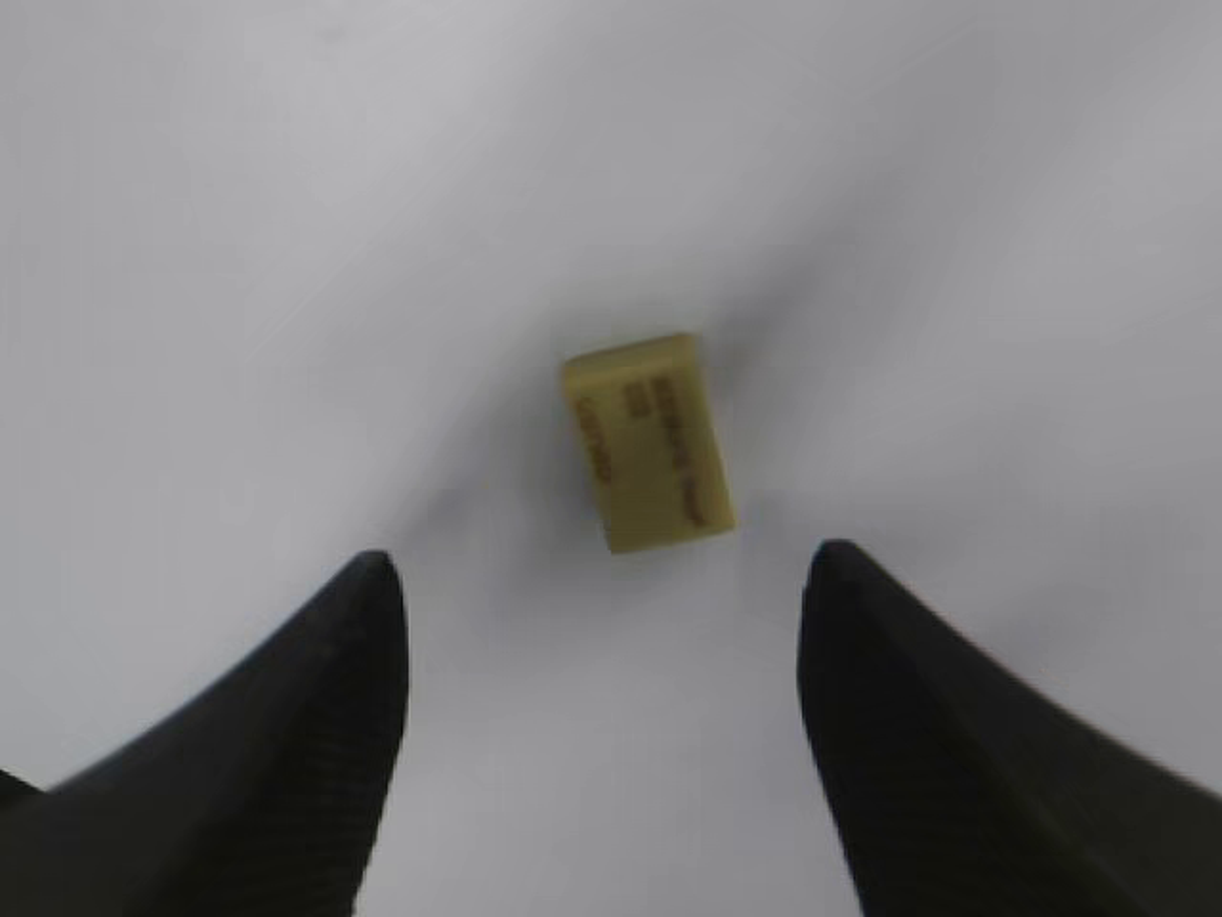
A grasp on the eraser requires a jaw opening of about 1.9 centimetres.
From one end to the other, the eraser is roughly 3.2 centimetres.
